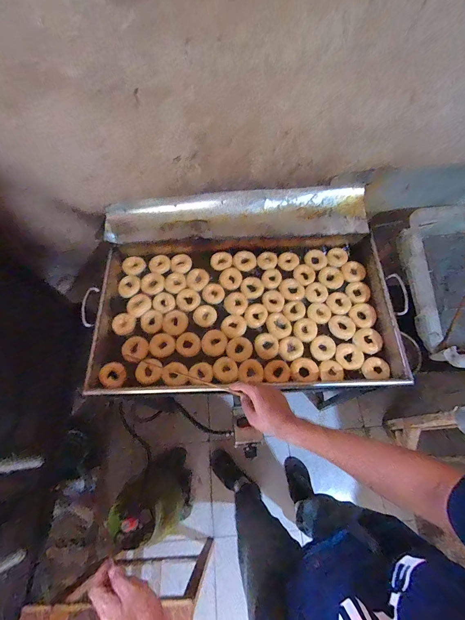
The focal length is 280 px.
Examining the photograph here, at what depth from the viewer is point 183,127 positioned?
678 millimetres

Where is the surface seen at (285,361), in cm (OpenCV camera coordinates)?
(15.3, 14.9, 80.9)

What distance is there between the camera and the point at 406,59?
0.596m

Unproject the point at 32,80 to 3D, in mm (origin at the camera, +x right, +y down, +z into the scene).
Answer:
(-410, -471, 576)

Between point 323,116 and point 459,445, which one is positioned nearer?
point 323,116

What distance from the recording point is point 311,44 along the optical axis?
0.552m

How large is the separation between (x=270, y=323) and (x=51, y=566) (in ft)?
4.237

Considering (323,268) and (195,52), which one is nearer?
(195,52)

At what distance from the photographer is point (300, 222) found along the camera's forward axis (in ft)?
3.034

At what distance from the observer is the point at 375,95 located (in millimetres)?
645

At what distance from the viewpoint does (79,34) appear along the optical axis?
0.510 m

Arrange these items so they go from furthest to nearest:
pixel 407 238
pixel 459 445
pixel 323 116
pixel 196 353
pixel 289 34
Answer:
pixel 459 445 → pixel 407 238 → pixel 196 353 → pixel 323 116 → pixel 289 34

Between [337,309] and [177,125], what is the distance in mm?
665

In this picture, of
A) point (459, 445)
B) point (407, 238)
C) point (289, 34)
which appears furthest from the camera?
point (459, 445)

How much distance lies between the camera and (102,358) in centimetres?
79.1

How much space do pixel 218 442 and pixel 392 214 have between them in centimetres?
128.5

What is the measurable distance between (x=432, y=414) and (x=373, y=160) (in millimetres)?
927

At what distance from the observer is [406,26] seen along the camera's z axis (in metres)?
0.547

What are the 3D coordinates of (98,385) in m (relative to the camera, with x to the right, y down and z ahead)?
(-0.366, 0.207, 0.766)

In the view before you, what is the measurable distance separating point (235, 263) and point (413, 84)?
2.028 feet

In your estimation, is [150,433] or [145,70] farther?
[150,433]

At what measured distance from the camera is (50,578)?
3.573 ft

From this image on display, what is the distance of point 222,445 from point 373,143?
1417mm
